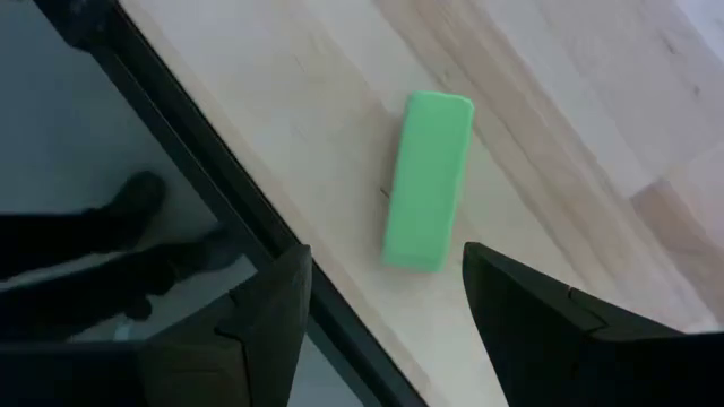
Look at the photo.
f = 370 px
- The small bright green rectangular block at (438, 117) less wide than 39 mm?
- yes
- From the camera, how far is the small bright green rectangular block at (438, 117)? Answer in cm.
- roughly 11.6 cm
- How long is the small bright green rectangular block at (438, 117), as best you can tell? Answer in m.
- roughly 0.057 m
